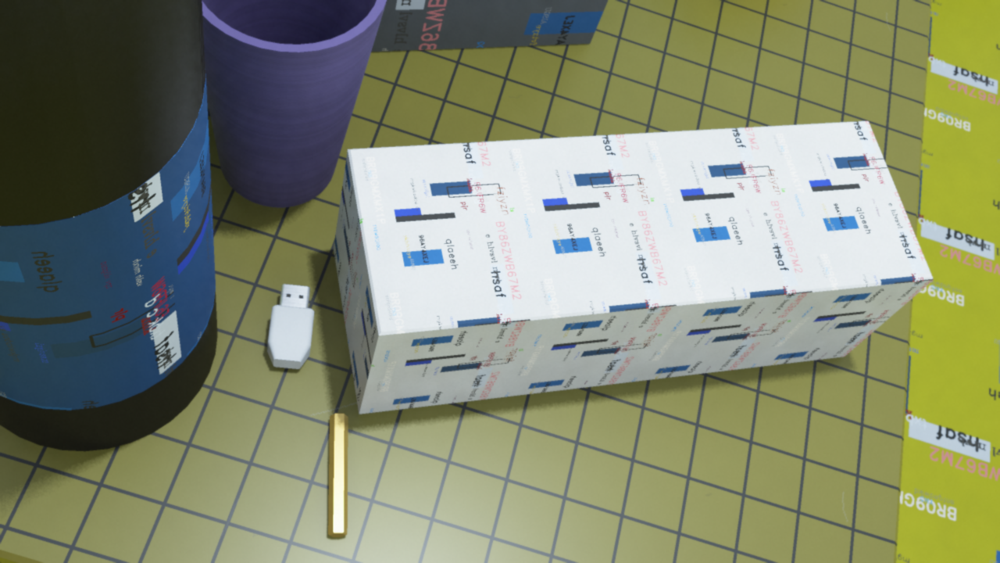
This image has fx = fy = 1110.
what is distance of the box located at <614, 259> to the camera
A) 21.3 cm B) 123.3 cm C) 68.6 cm D) 38.2 cm
D) 38.2 cm
What's the as-the-crow-flies distance from the box located at <614, 259> to the plug located at <291, 328>?
A) 12.2 cm B) 6.6 cm
A) 12.2 cm
From where this photo was taken, how far away is the plug located at <291, 328>?
A) 41.1 cm B) 86.9 cm
A) 41.1 cm
Depth reading at the surface at <272, 165>?
A) 41.4 cm B) 211.6 cm C) 122.9 cm D) 71.3 cm
A) 41.4 cm
So how far away from us is the surface at <405, 356> in this picture?
A) 63.9 cm B) 37.2 cm
B) 37.2 cm
